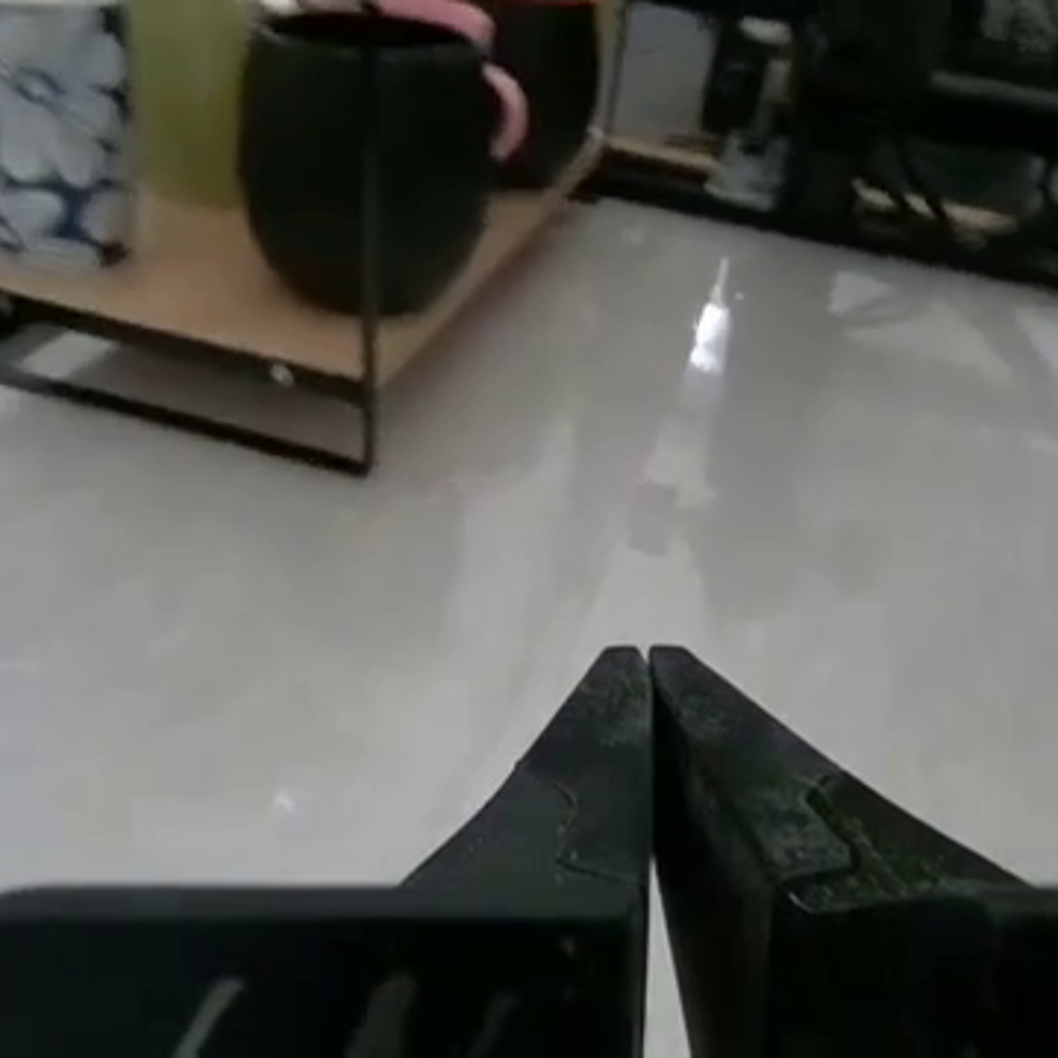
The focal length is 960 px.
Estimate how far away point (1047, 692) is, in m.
0.341
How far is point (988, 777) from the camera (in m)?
0.305
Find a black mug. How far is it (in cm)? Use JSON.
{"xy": [442, 101], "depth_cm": 36.2}
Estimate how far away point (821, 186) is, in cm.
69.8
